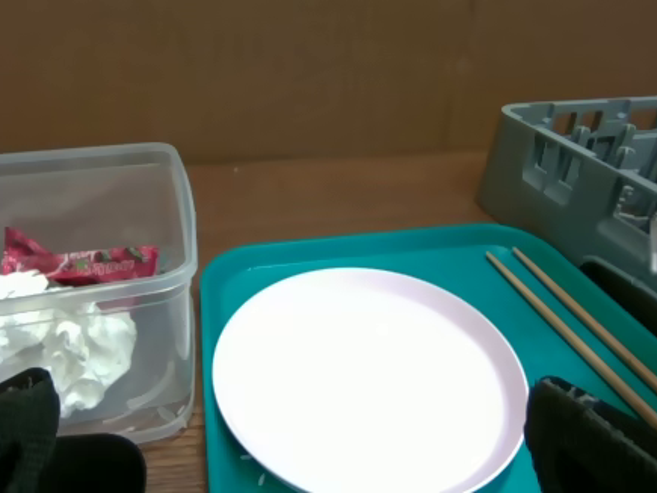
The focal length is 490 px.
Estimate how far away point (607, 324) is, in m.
0.353
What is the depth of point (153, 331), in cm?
24.2
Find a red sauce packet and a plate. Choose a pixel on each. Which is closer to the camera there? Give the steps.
Red sauce packet: at (76, 268), depth ~ 34.2 cm
Plate: at (372, 384), depth ~ 30.2 cm
Comparison: 30.2 < 34.2
Answer: plate
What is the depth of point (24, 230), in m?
0.379
